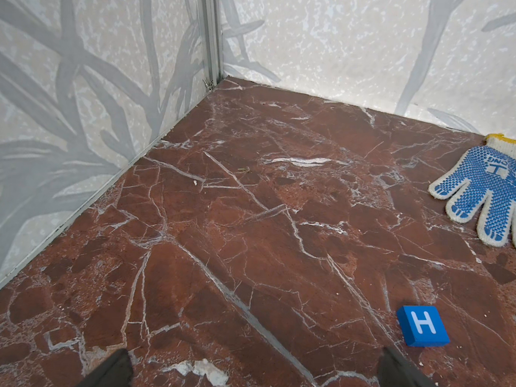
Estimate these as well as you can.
Input: From the camera's view, is the claim 'the glove at (x=500, y=177) is not right of the blue cube at (x=421, y=324)' mistaken? Return JSON.
Output: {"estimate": "yes"}
Input: If the photo were rotated 180 degrees, which side would the blue cube at (x=421, y=324) end up on, left or right? Return JSON.
Output: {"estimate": "left"}
Input: Suppose the picture is drawn on a screen starting at its top row. Which shows up first, the blue cube at (x=421, y=324) or the glove at (x=500, y=177)? Return JSON.
Output: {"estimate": "the glove"}
Input: Using a heat-style depth colormap where near is light and far is dark, would the glove at (x=500, y=177) or the blue cube at (x=421, y=324) be the darker patch? Answer the glove at (x=500, y=177) or the blue cube at (x=421, y=324). Return JSON.
Output: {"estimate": "the glove"}
Input: If I tell someone to run a cable straight from the camera to one object, which needs less cable, the blue cube at (x=421, y=324) or the glove at (x=500, y=177)? Return JSON.
Output: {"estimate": "the blue cube"}
